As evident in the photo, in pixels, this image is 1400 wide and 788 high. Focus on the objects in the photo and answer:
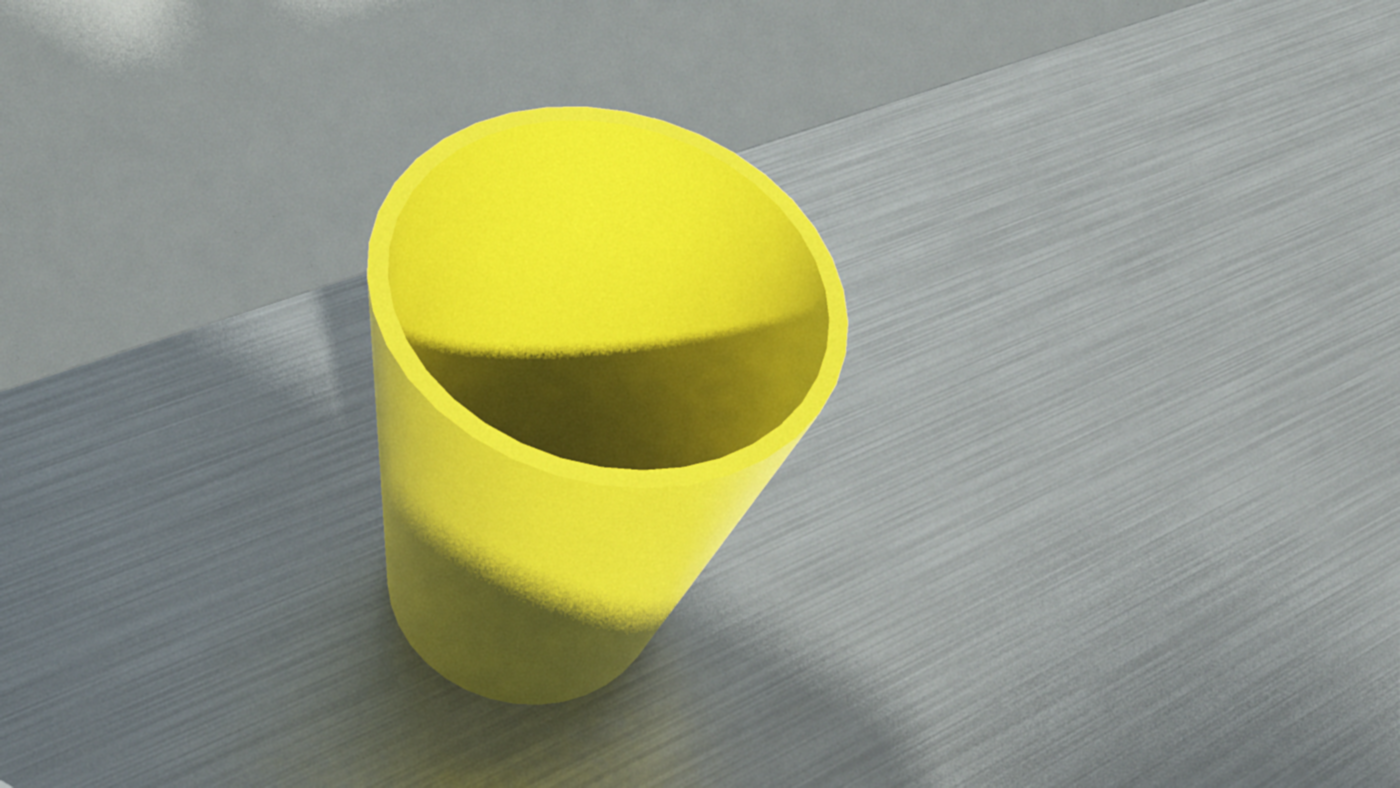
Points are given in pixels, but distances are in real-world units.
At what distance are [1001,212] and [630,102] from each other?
109.2cm

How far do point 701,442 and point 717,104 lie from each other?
1.23m

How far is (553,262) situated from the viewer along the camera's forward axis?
0.32m

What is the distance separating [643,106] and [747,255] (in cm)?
122.1

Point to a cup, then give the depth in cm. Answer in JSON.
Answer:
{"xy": [589, 356], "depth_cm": 33.8}

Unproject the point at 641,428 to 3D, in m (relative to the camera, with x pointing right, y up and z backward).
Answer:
(-0.011, -0.007, -0.344)

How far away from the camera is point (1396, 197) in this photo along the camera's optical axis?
47.7 cm

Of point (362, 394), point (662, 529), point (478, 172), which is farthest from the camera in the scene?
point (362, 394)

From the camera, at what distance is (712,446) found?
1.070ft

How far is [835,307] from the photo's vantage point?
287 mm

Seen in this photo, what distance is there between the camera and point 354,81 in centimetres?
145.0

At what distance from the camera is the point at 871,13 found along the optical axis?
1644 mm

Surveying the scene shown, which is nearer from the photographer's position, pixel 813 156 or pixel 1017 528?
pixel 1017 528

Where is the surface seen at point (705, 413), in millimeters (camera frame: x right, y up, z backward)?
(1, -4, -328)

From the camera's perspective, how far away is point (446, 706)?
33.1cm

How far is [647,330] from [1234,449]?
6.14 inches

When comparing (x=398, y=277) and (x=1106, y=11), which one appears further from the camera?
(x=1106, y=11)

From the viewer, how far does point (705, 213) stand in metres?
0.31
